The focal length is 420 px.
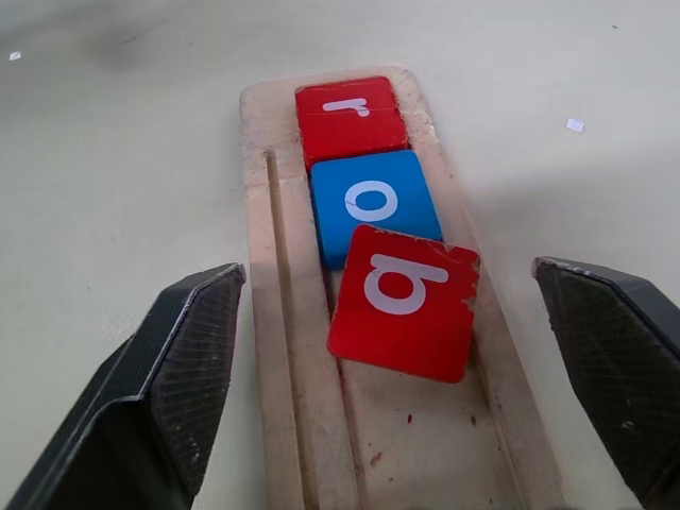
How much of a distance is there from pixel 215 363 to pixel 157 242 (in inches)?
2.14

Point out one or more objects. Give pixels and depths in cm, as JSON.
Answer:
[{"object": "tray", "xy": [278, 352], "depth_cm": 10.1}]

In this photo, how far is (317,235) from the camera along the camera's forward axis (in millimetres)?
117

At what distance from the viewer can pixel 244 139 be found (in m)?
0.134

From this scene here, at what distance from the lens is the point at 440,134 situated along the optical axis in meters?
0.139

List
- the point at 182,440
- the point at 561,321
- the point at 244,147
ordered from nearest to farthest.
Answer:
the point at 182,440, the point at 561,321, the point at 244,147

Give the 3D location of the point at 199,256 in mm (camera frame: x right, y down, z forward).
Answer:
(-38, 0, 118)

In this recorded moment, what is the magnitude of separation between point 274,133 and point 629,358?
4.36 inches

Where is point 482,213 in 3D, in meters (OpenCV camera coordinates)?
(0.044, -0.012, 0.124)

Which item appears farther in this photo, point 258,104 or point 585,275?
point 258,104

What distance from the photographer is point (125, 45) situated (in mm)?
164

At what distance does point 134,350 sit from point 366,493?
0.182 feet

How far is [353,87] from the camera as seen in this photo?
13.7 centimetres

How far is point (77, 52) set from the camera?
16.2cm

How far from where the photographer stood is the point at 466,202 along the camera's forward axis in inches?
4.95

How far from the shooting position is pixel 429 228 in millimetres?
110

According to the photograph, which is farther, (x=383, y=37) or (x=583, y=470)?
(x=383, y=37)

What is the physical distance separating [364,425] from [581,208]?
0.089 meters
